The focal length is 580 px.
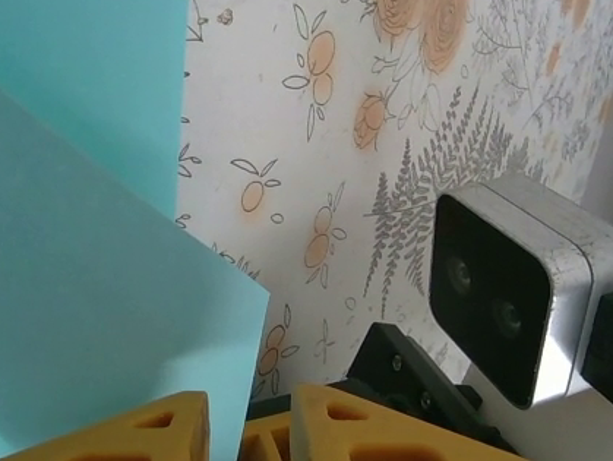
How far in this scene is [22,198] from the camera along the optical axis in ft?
0.252

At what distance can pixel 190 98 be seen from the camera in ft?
0.381

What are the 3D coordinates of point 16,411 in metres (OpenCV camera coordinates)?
(-0.049, 0.031, 0.093)

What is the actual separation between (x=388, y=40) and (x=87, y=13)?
0.368 ft

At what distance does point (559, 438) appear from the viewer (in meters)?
0.147

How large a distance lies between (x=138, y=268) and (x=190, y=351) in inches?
0.84

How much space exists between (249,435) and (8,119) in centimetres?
10.0

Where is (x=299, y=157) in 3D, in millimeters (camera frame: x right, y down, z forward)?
(-2, -20, 157)

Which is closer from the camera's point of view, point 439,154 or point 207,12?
point 207,12

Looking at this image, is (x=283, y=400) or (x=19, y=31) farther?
(x=283, y=400)

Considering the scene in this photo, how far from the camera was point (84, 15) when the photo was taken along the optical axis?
0.287 ft

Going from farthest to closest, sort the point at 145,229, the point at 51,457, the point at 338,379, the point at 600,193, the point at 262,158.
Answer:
the point at 600,193, the point at 338,379, the point at 262,158, the point at 145,229, the point at 51,457

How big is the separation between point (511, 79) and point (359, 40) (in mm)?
160

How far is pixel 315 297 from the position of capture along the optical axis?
19.1 cm

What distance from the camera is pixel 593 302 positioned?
12.3cm

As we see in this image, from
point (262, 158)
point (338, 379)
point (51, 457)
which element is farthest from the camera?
point (338, 379)

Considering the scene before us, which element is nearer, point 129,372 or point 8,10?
point 8,10

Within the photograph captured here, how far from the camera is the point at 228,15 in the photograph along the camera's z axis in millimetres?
118

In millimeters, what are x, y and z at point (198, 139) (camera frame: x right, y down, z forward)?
(-23, -20, 122)

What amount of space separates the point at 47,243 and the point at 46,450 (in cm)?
2.9

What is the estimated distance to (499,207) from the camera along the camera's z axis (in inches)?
5.42

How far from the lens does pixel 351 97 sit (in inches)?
6.72
